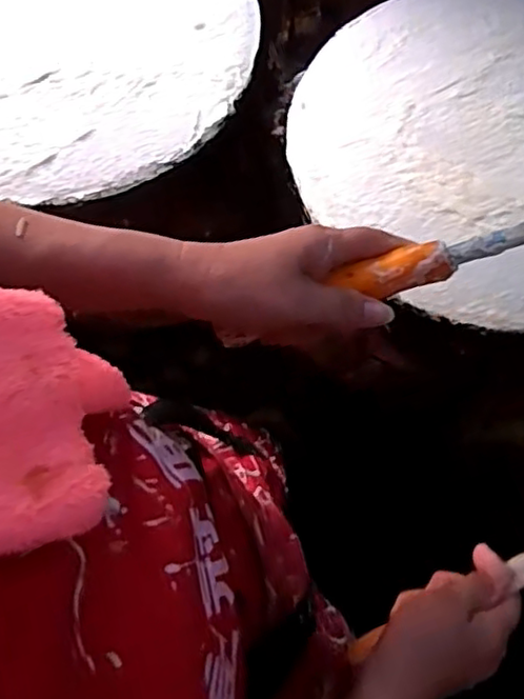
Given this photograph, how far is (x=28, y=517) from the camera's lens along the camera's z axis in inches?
9.01

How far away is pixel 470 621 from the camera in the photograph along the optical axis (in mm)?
439

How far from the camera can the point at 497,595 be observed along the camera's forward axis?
0.460 m

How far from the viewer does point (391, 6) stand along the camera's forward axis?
63.3 cm

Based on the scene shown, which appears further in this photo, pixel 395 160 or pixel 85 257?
pixel 395 160

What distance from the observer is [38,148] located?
62.6 centimetres

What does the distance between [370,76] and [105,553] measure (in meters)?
0.489

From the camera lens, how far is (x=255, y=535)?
1.653 ft

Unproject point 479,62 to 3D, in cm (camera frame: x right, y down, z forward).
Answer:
(21.1, -28.0, 59.2)

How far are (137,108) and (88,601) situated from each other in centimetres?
47.8

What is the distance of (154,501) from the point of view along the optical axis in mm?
346

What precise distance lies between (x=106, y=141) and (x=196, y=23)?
6.00 inches

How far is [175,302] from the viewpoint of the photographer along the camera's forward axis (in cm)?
37.9

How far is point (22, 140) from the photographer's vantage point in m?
0.629

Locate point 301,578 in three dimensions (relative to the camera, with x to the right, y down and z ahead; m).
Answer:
(0.037, 0.170, 0.562)

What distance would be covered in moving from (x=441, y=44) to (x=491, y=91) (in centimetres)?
7.4

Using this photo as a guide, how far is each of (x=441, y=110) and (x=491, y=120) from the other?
0.154 ft

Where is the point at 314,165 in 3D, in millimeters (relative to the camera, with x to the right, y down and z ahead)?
(50, -172, 587)

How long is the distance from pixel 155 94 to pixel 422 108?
0.835 ft
